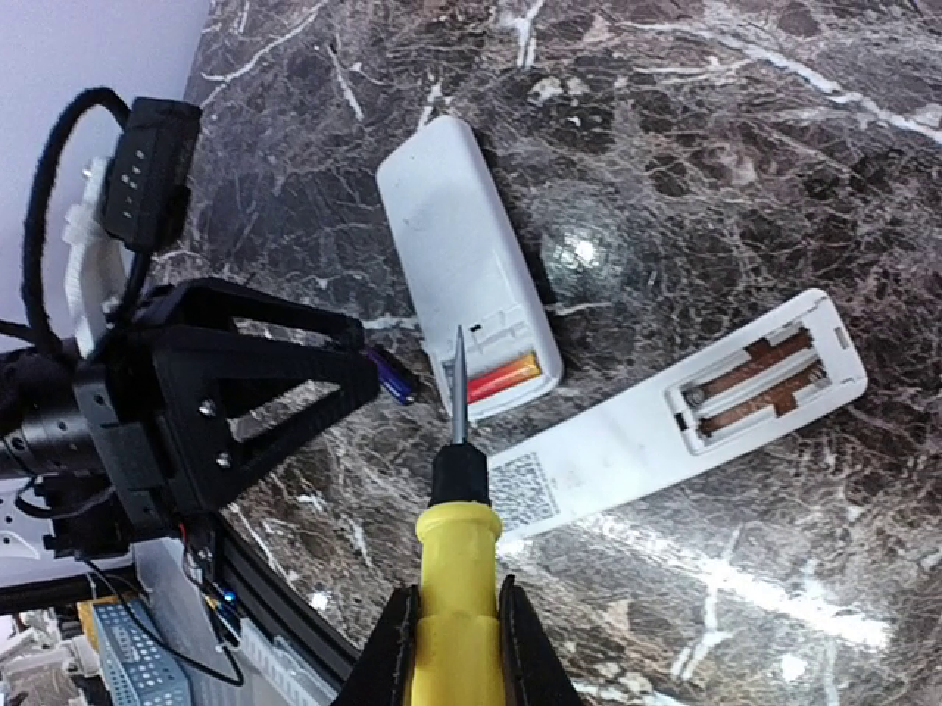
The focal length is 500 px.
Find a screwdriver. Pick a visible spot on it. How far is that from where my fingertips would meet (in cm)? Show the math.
Where the fingertips would meet: pixel (458, 609), depth ≈ 9.4 cm
Screwdriver: pixel (459, 669), depth ≈ 6.6 cm
Ahead = object depth - fingertip depth = 6.6 - 9.4 = -2.8 cm
Right of the fingertips ≈ 0.0 cm
Down from the fingertips ≈ -0.4 cm
Total distance = √(ahead² + right² + down²) = √((-2.8)² + 0.0² + (-0.4)²) = 2.8 cm
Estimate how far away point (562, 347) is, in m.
0.196
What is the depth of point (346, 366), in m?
0.178
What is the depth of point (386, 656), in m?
0.067
